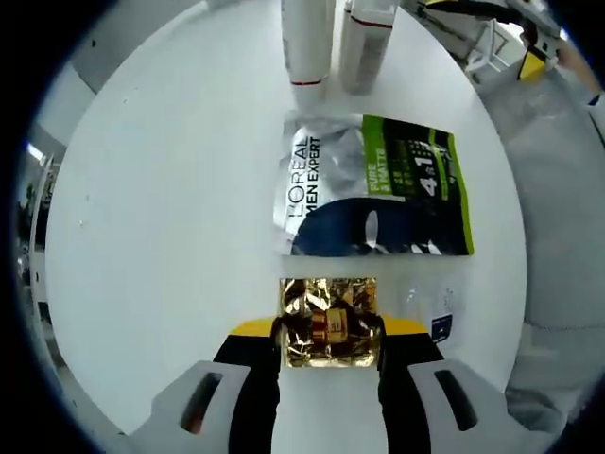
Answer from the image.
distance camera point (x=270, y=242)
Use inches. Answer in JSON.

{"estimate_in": 5.2}

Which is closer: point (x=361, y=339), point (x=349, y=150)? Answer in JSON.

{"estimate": "point (x=361, y=339)"}

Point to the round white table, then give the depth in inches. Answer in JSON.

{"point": [170, 207], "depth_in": 5.3}

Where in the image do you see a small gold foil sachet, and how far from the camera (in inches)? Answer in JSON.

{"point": [328, 319], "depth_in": 4.8}

